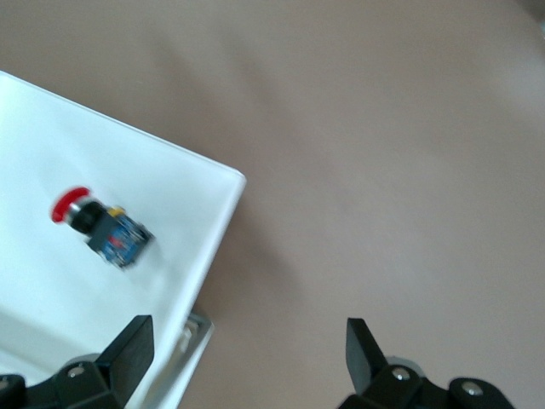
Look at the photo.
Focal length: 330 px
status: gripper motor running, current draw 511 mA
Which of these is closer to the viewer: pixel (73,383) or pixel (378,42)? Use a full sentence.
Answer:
Of pixel (73,383) and pixel (378,42), the camera is closer to pixel (73,383).
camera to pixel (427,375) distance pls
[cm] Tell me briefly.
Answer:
The camera depth at pixel (427,375) is 42.7cm.
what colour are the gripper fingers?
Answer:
The gripper fingers are black.
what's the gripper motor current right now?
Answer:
511 mA
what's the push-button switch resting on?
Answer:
a white surface
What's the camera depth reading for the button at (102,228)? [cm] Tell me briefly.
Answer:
The button at (102,228) appears at a camera distance of 27.5cm.
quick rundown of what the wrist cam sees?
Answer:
A push-button switch with a red cap lies on a white surface with a rounded corner at the left. Two black gripper fingers come in from the bottom edge. The rest of the view is a plain, blurry beige-grey background.
